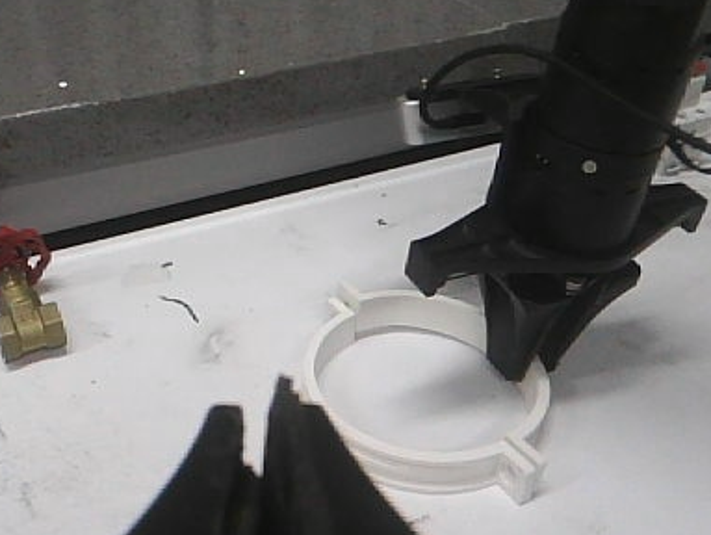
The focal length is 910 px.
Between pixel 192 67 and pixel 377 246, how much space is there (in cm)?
16.4

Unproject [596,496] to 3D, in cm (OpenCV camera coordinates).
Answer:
(10.8, 10.3, 42.5)

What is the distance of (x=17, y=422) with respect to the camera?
440 mm

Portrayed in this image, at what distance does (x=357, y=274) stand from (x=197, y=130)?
0.14 meters

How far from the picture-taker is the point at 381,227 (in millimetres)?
609

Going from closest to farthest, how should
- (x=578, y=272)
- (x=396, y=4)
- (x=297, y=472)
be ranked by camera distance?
(x=297, y=472)
(x=578, y=272)
(x=396, y=4)

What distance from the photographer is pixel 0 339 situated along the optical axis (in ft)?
1.52

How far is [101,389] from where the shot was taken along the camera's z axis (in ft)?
1.52

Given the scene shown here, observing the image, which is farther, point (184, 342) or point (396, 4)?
point (396, 4)

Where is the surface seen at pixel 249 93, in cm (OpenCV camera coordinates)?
(-6.7, -11.0, 57.1)

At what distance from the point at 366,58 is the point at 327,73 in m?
0.03

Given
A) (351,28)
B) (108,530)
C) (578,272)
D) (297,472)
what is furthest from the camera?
(351,28)

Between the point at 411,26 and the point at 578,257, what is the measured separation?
28.7 cm

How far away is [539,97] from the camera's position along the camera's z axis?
15.77 inches

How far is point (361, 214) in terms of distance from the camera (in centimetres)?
62.1

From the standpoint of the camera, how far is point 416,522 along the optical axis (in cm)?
40.5

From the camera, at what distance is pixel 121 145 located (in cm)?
54.8

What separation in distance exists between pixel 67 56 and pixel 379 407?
307 millimetres

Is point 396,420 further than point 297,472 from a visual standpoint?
Yes

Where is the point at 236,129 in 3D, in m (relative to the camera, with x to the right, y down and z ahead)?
(-0.076, -0.089, 0.582)

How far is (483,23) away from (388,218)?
15.7 centimetres

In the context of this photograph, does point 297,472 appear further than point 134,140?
No

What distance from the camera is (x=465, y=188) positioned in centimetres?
65.5
